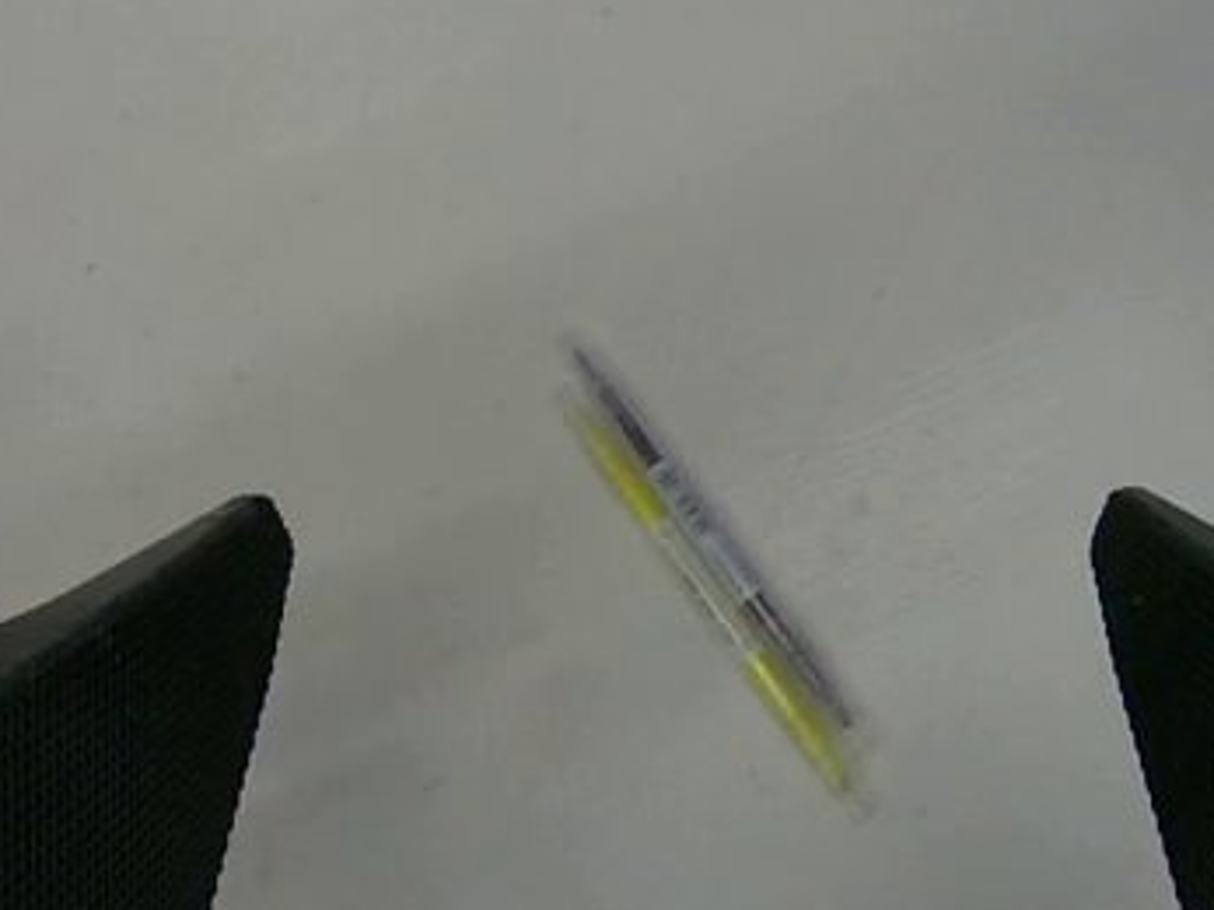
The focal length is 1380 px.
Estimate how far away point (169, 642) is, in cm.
12.0
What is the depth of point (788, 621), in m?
0.396
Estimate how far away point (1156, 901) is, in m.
0.360
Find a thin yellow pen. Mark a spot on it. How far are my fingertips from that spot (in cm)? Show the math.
Where the fingertips would meet: at (690, 503), depth ≈ 14.9 cm
Thin yellow pen: at (781, 684), depth ≈ 39.3 cm
Forward = object depth - fingertip depth = 39.3 - 14.9 = 24.4 cm
Right of the fingertips ≈ 2.4 cm
Down from the fingertips ≈ 8.1 cm
Straight-line distance = √(forward² + right² + down²) = √(24.4² + 2.4² + 8.1²) = 25.8 cm
